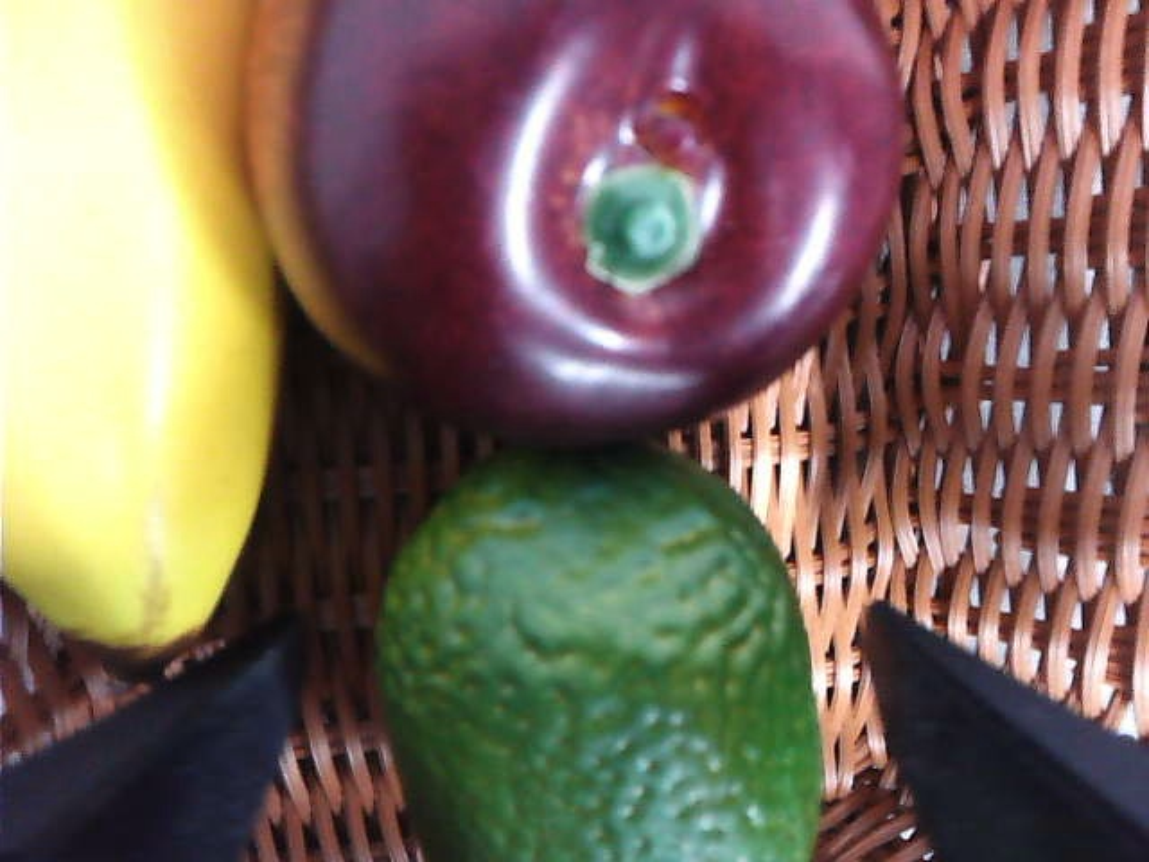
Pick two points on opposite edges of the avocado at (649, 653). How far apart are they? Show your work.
True span ≈ 5.3 cm
Endpoints: (377, 653), (808, 653)
Span in the image = 808 - 377 = 431 px
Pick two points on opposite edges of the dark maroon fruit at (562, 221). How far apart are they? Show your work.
True span ≈ 6.5 cm
Endpoints: (268, 221), (884, 221)
Span in the image = 884 - 268 = 616 px
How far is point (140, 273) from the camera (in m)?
0.089
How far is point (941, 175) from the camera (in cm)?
13.4
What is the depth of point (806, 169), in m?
0.080
